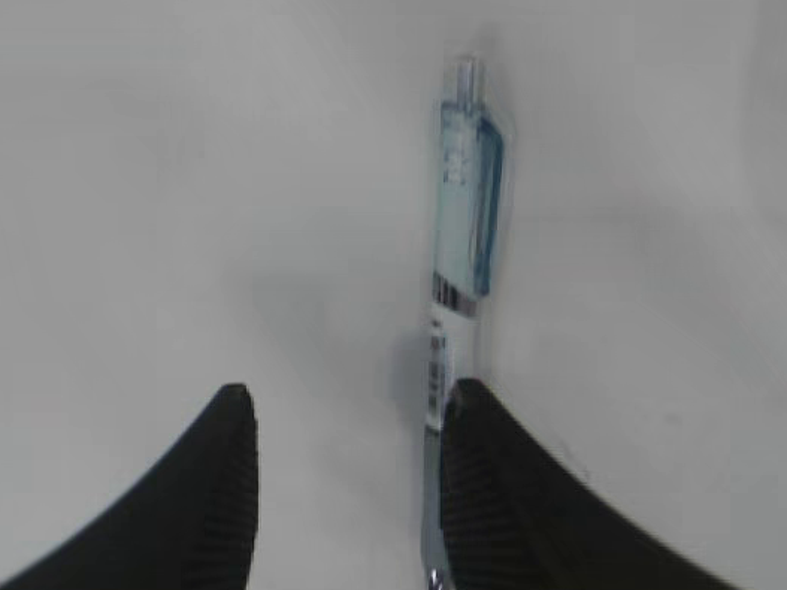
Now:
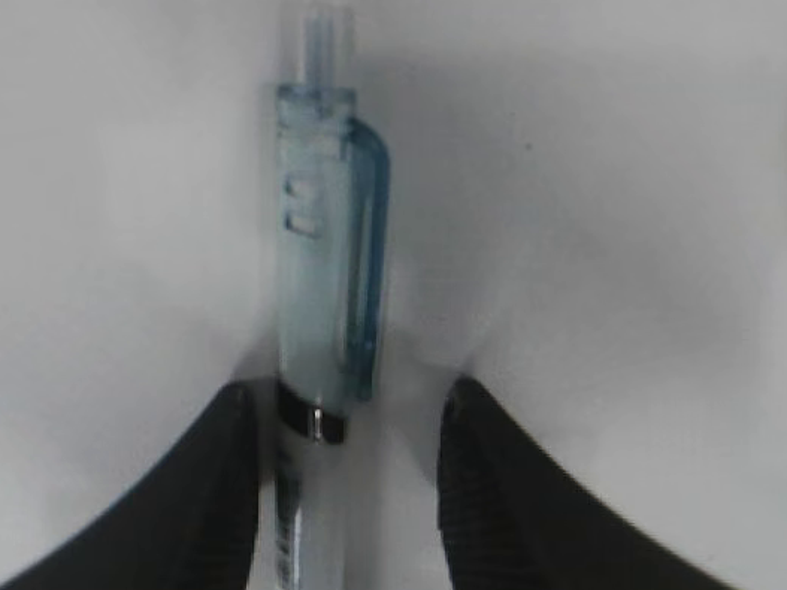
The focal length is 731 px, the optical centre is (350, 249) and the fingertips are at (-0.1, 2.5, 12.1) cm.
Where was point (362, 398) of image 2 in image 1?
[483, 291]
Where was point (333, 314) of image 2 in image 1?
[469, 234]
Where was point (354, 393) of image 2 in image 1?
[479, 288]
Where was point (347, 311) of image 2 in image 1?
[476, 235]
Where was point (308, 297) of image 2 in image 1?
[455, 222]
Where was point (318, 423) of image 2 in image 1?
[459, 302]
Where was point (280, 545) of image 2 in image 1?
[431, 384]
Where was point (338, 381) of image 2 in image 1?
[471, 277]
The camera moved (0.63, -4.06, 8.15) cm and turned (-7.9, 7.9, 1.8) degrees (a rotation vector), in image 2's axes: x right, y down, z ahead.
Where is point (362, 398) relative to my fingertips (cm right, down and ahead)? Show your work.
Same point in image 1: (483, 291)
Lens distortion: small
Corrected for the turn = (483, 291) rotated by (7.9, -7.9, -1.8) degrees = (380, 187)
Shift in y = 187 - 398 = -211 px
Pixels from centre = 187 - 249 = -62 px
Depth = (focal length * move down - pixels from centre * move ahead) / shift = (731 * (-4.06) - (-62) * 8.15) / (-211) = (-2967.86 - (-505.3)) / (-211) = -2462.56 / (-211) = 11.7 cm
Right of the camera = (x - centre x) * depth / focal length = (362 - 350) * 11.7 / 731 = 0.2 cm
Down from the camera = (y - centre y) * depth / focal length = (398 - 249) * 11.7 / 731 = 2.4 cm
From the fingertips = (right, down, depth) - fingertips = (0.2, 2.4, 11.7) - (-0.1, 2.5, 12.1) = (0.3, -0.1, -0.4) cm
Would closing now pinch that exact spot? yes
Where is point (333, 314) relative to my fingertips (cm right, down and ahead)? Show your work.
Same point in image 1: (469, 234)
Lens distortion: small
Corrected for the turn = (469, 234) rotated by (7.9, -7.9, -1.8) degrees = (366, 131)
Shift in y = 131 - 314 = -183 px
Pixels from centre = 131 - 249 = -118 px
Depth = (focal length * move down - pixels from centre * move ahead) / shift = (731 * (-4.06) - (-118) * 8.15) / (-183) = (-2967.86 - (-961.7)) / (-183) = -2006.16 / (-183) = 11.0 cm
Right of the camera = (x - centre x) * depth / focal length = (333 - 350) * 11.0 / 731 = -0.3 cm
Down from the camera = (y - centre y) * depth / focal length = (314 - 249) * 11.0 / 731 = 1.0 cm
From the fingertips = (right, down, depth) - fingertips = (-0.3, 1.0, 11.0) - (-0.1, 2.5, 12.1) = (-0.2, -1.5, -1.1) cm
Would closing now pinch that exact spot? no
